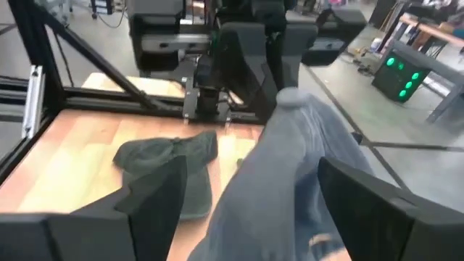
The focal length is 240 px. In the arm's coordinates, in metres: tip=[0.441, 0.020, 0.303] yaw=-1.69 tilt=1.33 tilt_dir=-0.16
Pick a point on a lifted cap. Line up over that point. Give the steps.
Lifted cap: pixel (290, 167)
Where the gripper would land: (254, 170)
Offset right in the picture ~ 0.015 m
Offset up in the picture ~ -0.001 m
Picture right, in the arm's axes = (cos(yaw), sin(yaw)) = (cos(-1.69), sin(-1.69)) = (-0.119, -0.993)
Picture up, in the arm's axes = (-sin(yaw), cos(yaw)) = (0.993, -0.119)
Move = offset right * picture right + offset up * picture up = 0.015 * (-0.119, -0.993) + (-0.001) * (0.993, -0.119) = (-0.003, -0.015) m
Target = tip + move = (0.441, 0.020) + (-0.003, -0.015) = (0.438, 0.005) m
Distance to move = sqrt((-0.003)**2 + (-0.015)**2) = 0.015 m
Already lined up (within 0.02 m)? 0.015 < 0.02, so yes
